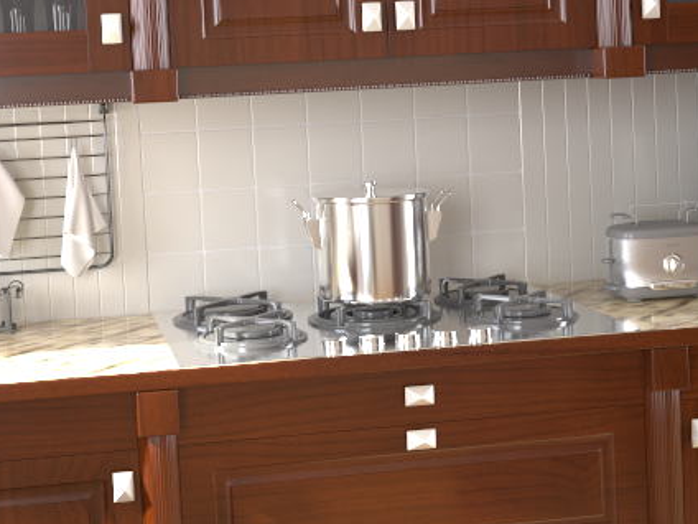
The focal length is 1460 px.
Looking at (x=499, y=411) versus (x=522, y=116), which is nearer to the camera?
(x=499, y=411)

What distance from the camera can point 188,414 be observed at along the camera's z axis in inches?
97.0

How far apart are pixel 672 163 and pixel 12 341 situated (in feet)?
4.83

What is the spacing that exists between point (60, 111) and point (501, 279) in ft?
3.19

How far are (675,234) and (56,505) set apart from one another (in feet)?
4.21

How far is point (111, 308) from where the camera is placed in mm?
2993

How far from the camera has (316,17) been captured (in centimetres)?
256

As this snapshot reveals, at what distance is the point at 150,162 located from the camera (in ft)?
9.77

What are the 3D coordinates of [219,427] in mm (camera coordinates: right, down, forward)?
(-220, 279, 2479)

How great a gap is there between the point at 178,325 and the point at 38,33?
66 cm

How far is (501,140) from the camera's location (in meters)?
3.13

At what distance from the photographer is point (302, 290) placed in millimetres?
3076

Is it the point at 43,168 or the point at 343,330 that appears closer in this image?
the point at 343,330

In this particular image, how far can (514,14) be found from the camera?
8.64ft

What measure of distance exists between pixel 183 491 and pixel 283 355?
0.94ft

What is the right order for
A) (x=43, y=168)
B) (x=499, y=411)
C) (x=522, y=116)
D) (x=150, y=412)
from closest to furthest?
(x=150, y=412) → (x=499, y=411) → (x=43, y=168) → (x=522, y=116)

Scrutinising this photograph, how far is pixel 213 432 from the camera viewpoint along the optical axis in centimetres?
248

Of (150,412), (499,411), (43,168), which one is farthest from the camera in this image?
(43,168)

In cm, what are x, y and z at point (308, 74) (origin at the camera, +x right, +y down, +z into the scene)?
(-7, -33, 258)

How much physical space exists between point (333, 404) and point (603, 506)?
21.0 inches

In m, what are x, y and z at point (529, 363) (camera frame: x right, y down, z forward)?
(0.31, 0.18, 2.58)

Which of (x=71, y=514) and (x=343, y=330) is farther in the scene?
(x=343, y=330)

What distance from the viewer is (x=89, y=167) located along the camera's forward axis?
9.68ft
